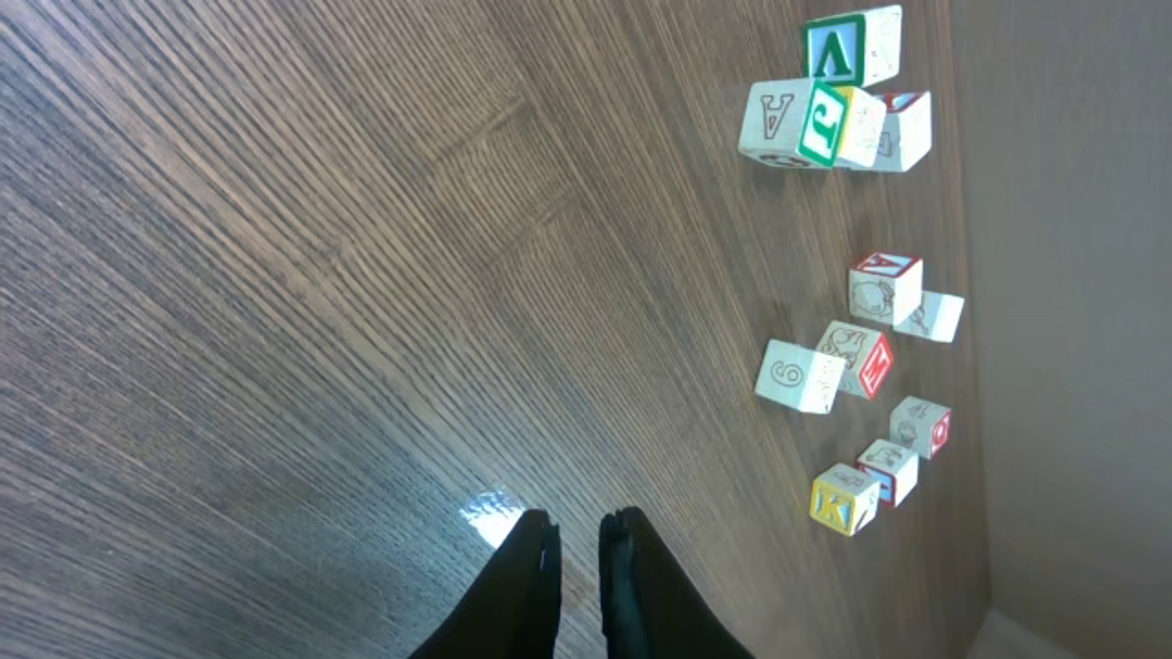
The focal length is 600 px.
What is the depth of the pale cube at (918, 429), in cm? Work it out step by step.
Actual size ≈ 3.6 cm
Endpoints: (909, 448), (931, 404)
Apparent size = √((931 − 909)² + (448 − 404)²) = 49 px
Distance = focal length × actual size ÷ apparent size = 600 × 3.6 ÷ 49 = 44.1 cm
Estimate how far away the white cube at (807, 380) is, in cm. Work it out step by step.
Actual size ≈ 3.7 cm
Endpoints: (762, 367), (836, 389)
Apparent size = √((836 − 762)² + (389 − 367)²) = 77 px
Distance = focal length × actual size ÷ apparent size = 600 × 3.7 ÷ 77 = 28.8 cm
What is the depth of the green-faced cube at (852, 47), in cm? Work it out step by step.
Actual size ≈ 4.1 cm
Endpoints: (807, 49), (900, 45)
Apparent size = √((900 − 807)² + (49 − 45)²) = 93 px
Distance = focal length × actual size ÷ apparent size = 600 × 4.1 ÷ 93 = 26.5 cm
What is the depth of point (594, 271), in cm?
22.4
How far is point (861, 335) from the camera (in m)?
0.326
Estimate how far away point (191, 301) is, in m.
0.146
